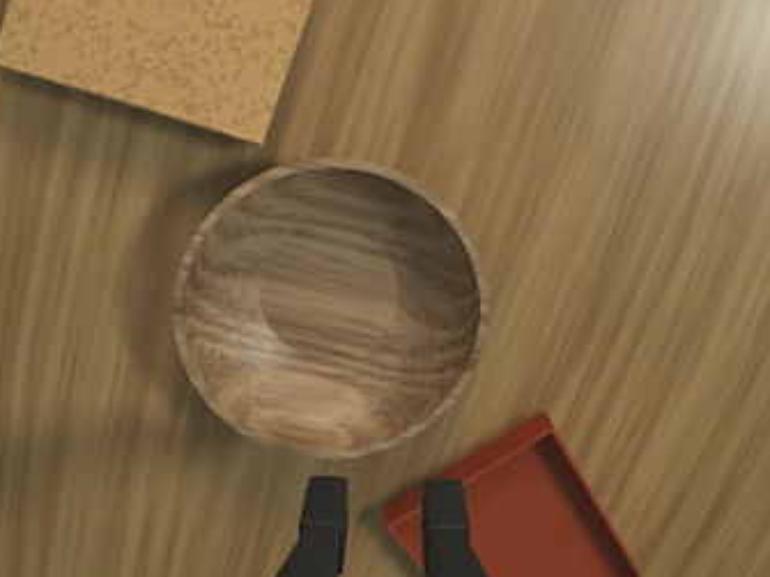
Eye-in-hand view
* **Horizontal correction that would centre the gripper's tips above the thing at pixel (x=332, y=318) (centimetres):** 4 cm
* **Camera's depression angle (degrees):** 72 deg
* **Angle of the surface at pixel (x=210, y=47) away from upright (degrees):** 90 deg
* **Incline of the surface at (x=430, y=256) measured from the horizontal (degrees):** 35 deg
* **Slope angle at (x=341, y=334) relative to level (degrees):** 0 deg
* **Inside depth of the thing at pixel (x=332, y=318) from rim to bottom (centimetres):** 2 cm
